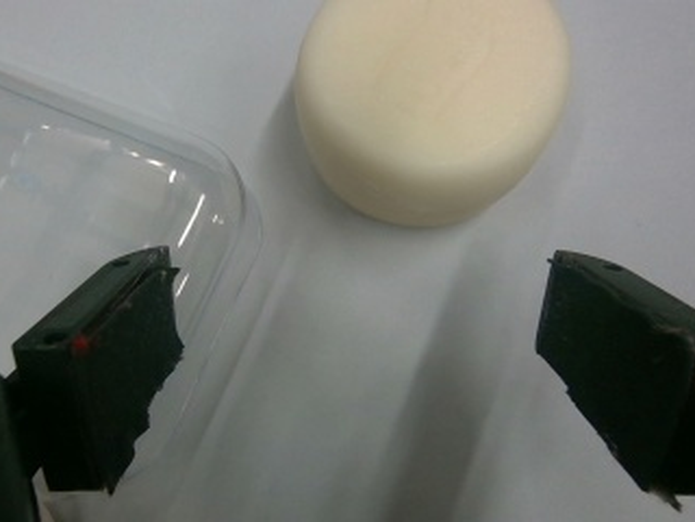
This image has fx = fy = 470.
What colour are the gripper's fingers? The gripper's fingers are a very dark green or black, with a small red mark on the left one.
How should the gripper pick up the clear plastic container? Grip it gently by its rim or side wall, since thin plastic can bend if squeezed hard.
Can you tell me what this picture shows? Two dark gripper fingers are held open over a pale surface, with a smooth, rounded cream-coloured object at the top and a clear plastic container on the left.
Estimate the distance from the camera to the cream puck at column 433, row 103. Depth: 104 mm.
